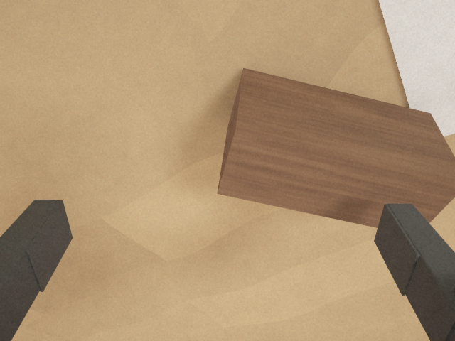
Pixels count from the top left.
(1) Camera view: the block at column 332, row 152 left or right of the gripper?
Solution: Right
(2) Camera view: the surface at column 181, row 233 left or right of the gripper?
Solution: Left
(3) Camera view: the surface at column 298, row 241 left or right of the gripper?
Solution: Right
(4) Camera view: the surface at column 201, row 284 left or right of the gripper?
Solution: Left
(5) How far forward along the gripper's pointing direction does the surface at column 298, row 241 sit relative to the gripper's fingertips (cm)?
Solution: Roughly 7.1 cm
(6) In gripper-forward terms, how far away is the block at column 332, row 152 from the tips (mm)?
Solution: Roughly 10 mm
